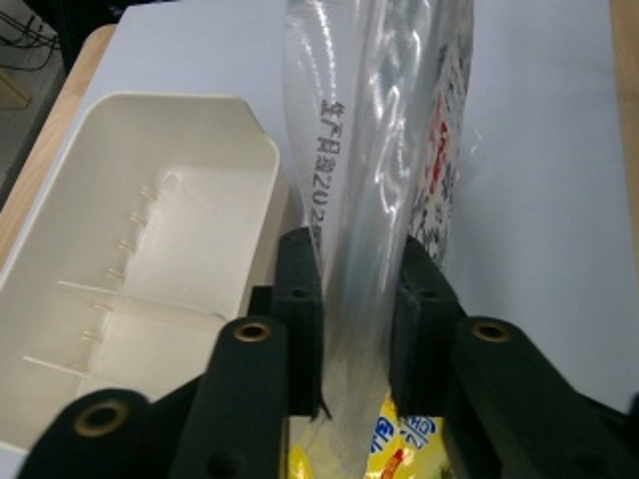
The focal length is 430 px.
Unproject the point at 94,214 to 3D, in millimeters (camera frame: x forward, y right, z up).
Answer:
(317, -170, 19)

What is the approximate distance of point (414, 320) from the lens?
0.08 m

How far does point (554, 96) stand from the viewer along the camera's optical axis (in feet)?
1.10

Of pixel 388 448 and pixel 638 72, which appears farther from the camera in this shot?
pixel 638 72

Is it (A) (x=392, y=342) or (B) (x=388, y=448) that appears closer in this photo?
(A) (x=392, y=342)

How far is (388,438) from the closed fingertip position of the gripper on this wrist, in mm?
184

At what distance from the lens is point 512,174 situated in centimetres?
31.8

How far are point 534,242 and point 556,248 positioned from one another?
0.53 inches

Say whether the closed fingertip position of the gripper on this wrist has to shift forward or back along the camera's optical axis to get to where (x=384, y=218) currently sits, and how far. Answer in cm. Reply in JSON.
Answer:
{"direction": "back", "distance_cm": 2.5}

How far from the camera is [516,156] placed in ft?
1.06

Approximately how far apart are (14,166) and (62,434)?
1590 millimetres

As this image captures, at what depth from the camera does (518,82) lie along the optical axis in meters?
0.35

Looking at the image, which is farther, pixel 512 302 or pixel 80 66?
pixel 80 66

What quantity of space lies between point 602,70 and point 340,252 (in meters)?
0.35

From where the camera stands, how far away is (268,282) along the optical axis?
311 millimetres

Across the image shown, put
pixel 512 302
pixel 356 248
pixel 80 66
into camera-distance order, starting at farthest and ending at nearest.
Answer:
pixel 80 66 > pixel 512 302 > pixel 356 248

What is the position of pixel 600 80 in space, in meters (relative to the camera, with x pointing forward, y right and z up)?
(0.335, 0.211, 0.120)

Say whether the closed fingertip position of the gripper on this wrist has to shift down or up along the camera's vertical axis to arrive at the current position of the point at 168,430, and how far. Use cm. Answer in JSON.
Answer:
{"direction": "down", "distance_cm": 2.1}

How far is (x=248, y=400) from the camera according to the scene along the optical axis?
2.19 inches

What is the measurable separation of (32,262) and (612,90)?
427mm

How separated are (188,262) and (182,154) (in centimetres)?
9.1

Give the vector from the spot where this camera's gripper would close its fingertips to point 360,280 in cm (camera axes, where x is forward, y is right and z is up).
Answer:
(-2.3, 0.3, -0.2)

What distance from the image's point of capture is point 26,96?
140.9 centimetres

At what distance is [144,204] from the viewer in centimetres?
36.3

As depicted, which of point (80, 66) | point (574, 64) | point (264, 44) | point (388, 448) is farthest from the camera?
point (80, 66)

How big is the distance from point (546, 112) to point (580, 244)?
4.27 inches

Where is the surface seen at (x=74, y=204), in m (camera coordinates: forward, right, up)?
(0.300, -0.175, 0.025)
